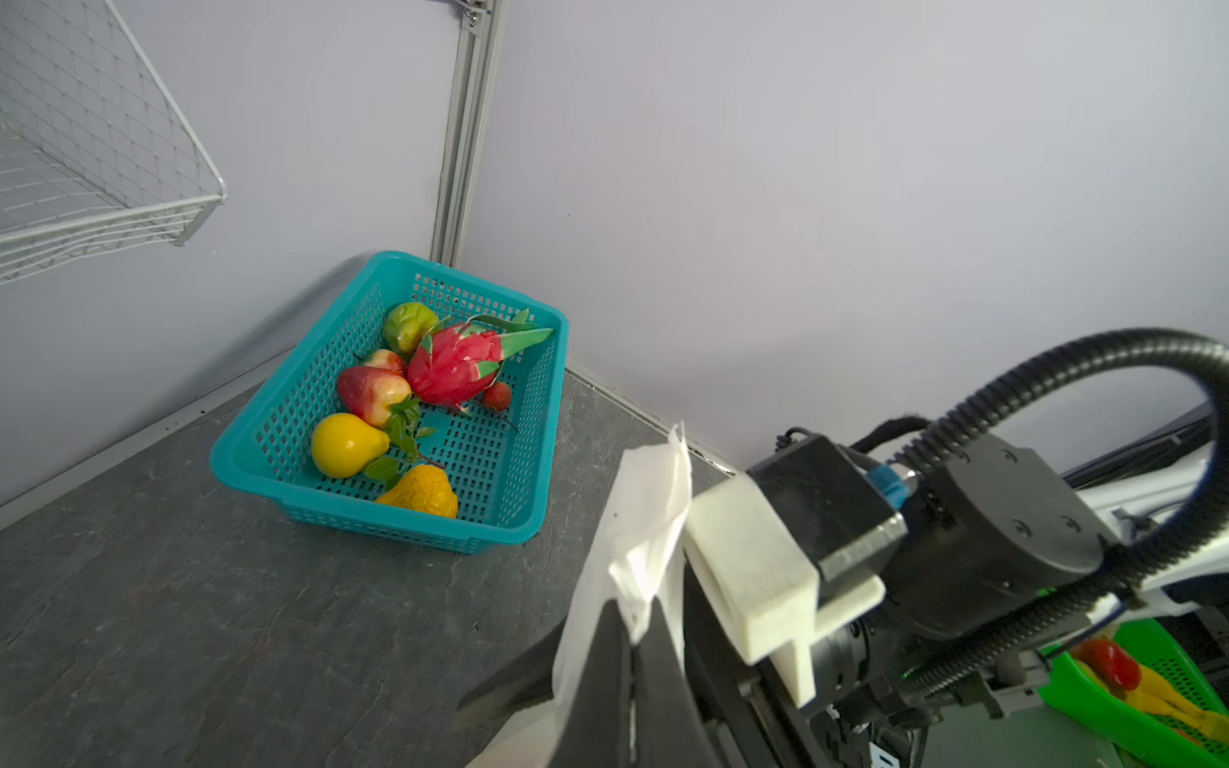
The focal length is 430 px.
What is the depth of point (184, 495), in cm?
39.2
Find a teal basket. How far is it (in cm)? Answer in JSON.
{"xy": [497, 454], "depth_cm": 55.0}
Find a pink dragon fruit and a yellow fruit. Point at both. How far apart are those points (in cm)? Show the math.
Pink dragon fruit: pixel (454, 363), depth ≈ 51.1 cm
Yellow fruit: pixel (347, 443), depth ≈ 42.9 cm
Difference across the image ≈ 10.7 cm
Depth difference = 51.1 - 42.9 = 8.2 cm
Distance = √(difference across the image² + depth difference²) = √(10.7² + 8.2²) = 13.5 cm
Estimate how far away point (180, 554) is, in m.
0.364
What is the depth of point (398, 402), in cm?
47.1
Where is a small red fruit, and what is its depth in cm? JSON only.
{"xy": [497, 398], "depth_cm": 57.5}
